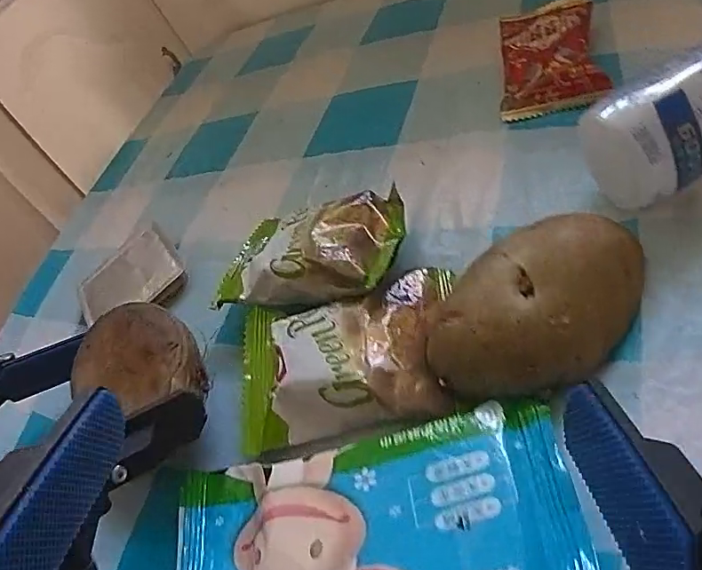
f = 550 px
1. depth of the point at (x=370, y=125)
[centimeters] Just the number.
27.9
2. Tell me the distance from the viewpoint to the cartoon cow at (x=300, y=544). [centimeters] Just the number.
14.4
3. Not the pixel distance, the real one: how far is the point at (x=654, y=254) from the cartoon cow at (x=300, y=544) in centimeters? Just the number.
14.5
